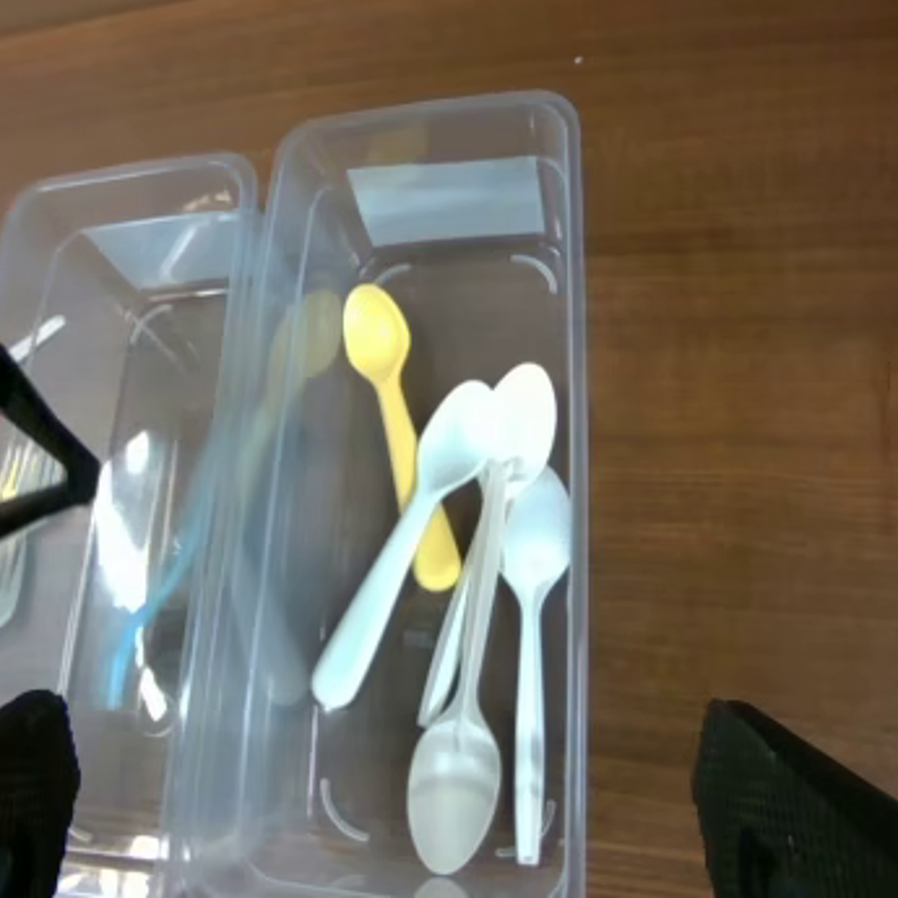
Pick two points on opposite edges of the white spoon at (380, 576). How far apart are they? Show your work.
Actual size: about 15.8 cm
Endpoints: (314, 693), (489, 388)
Size in pixels = sqrt((489 - 314)^2 + (693 - 388)^2) = 352 px
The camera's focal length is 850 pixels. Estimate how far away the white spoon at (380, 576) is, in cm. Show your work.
Depth = focal length * actual size / size in pixels = 850 * 15.8 / 352 = 38.2 cm
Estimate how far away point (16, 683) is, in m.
0.43
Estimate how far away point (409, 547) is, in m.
0.38
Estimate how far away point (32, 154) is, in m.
0.57
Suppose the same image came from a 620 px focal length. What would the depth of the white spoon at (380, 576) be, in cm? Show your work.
Depth = focal length * actual size / size in pixels = 620 * 15.8 / 352 = 27.8 cm
